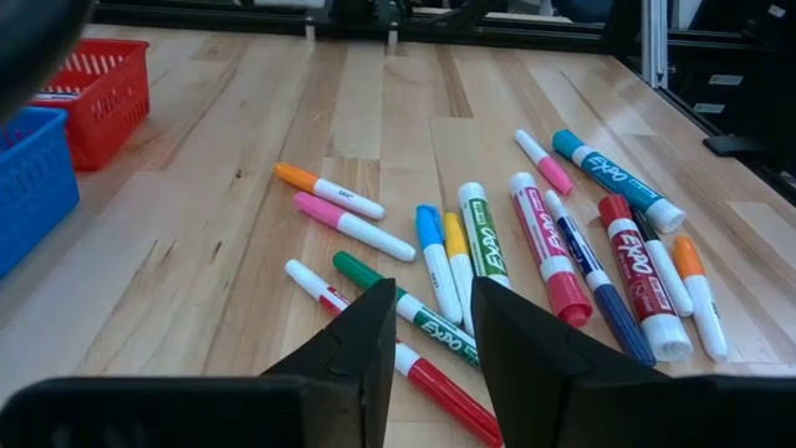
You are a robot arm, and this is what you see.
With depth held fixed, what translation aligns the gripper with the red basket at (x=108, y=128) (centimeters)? left 21.8 / up 2.5
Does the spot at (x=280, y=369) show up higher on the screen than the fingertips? No.
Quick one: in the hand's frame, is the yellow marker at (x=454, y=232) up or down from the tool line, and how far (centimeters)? down 2.9
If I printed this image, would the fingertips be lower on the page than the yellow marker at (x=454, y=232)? Yes.
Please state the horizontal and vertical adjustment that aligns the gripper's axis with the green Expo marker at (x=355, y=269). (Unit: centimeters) left 3.5 / down 4.0
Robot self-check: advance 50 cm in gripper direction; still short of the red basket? No.
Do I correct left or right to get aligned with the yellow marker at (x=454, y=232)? right
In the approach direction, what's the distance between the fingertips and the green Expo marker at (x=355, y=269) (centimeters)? 9.9
